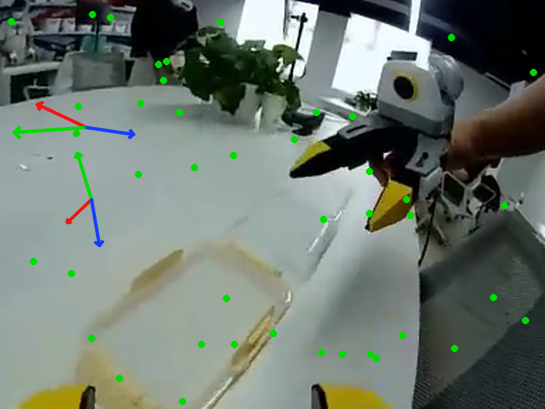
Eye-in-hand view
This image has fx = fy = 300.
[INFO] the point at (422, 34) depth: 184 inches
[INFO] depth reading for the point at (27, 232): 9 inches
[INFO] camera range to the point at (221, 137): 27 inches
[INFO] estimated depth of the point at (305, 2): 200 inches
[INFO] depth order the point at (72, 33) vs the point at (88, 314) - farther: the point at (72, 33)
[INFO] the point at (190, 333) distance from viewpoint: 8 inches
